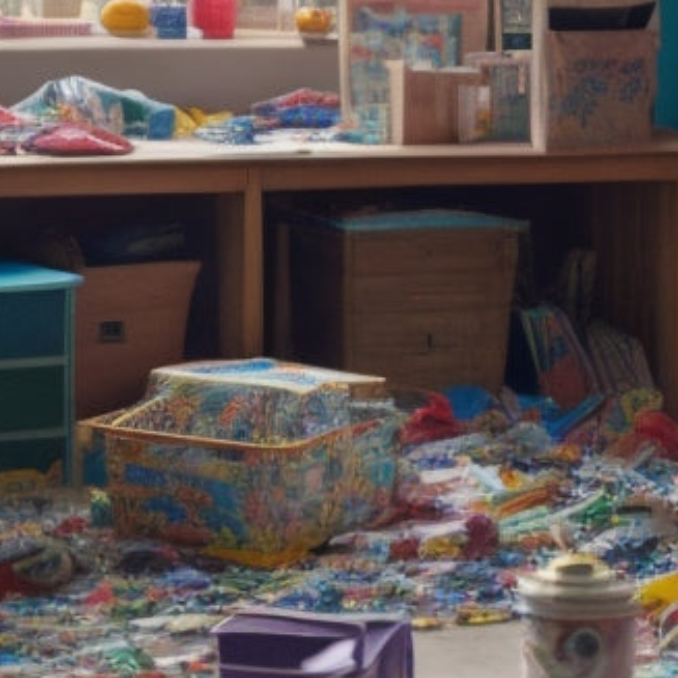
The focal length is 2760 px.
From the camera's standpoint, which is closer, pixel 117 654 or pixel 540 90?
pixel 117 654

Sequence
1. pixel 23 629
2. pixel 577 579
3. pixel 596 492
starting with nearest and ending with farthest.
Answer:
1. pixel 577 579
2. pixel 23 629
3. pixel 596 492

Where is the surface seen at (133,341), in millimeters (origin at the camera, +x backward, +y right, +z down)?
(-5683, -421, 4)

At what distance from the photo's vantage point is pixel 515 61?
227 inches

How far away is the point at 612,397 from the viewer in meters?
5.98

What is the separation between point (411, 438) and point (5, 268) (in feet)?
2.92

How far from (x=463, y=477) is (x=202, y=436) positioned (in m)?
0.61

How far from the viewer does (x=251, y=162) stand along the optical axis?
5.49 metres

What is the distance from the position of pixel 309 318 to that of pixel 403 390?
0.29m

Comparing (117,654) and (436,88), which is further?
(436,88)

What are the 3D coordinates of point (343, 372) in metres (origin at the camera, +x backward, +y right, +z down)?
(-5.63, 0.01, 0.07)

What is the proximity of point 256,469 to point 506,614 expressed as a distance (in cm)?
55

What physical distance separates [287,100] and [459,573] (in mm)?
1534

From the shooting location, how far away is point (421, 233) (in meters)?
5.81

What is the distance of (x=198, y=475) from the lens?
16.1 feet

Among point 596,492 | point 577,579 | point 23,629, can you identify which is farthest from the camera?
point 596,492

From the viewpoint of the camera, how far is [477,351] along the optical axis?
19.4ft

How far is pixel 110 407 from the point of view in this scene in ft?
18.7

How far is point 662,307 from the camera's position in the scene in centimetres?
601

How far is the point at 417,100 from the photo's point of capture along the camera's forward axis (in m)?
5.70

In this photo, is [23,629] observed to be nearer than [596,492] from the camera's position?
Yes

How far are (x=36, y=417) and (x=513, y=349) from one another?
4.27 ft

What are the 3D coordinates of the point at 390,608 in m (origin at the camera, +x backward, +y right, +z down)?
(-4.59, 0.09, 0.45)
